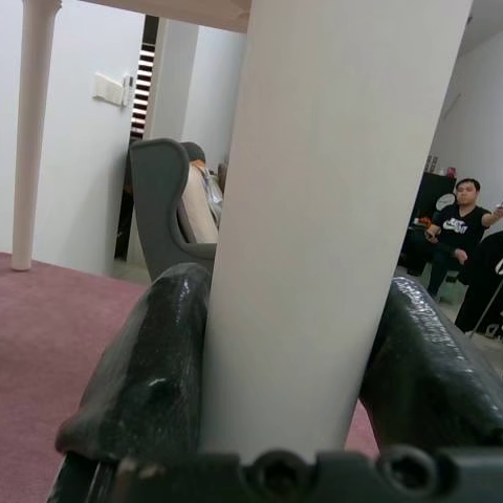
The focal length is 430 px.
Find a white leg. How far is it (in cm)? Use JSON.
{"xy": [345, 78], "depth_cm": 6.0}
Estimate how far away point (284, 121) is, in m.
0.063
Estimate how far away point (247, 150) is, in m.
0.068
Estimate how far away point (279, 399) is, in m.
0.072
